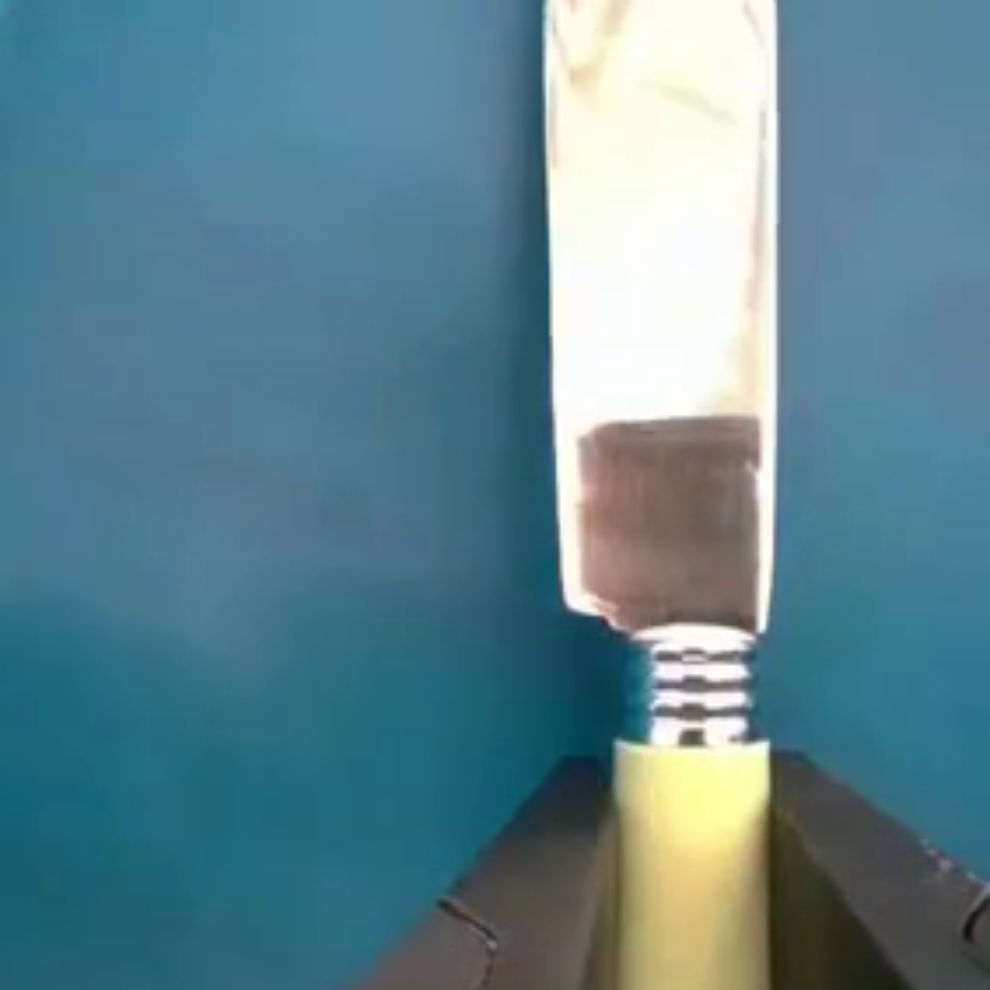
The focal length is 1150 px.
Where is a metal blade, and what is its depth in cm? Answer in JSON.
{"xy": [655, 64], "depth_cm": 9.2}
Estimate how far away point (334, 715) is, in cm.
10.5
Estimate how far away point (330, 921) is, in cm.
10.7
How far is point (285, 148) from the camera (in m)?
0.099
